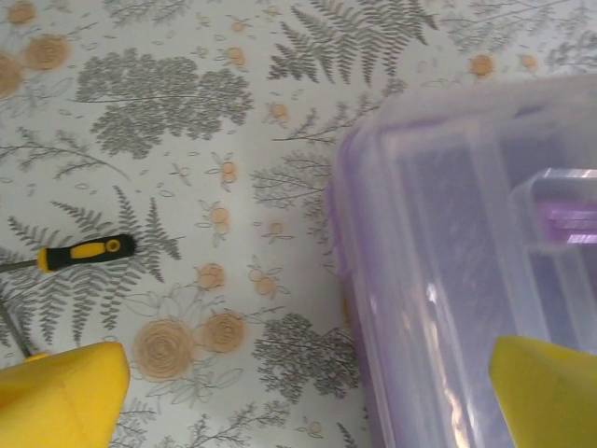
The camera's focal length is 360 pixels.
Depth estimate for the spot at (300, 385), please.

roughly 9.9 inches

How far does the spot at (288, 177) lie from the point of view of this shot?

roughly 10.9 inches

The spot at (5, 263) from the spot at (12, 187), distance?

roughly 2.1 inches

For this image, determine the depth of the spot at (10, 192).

roughly 10.0 inches

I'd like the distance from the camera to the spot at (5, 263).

roughly 9.6 inches

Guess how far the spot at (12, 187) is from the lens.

roughly 10.0 inches

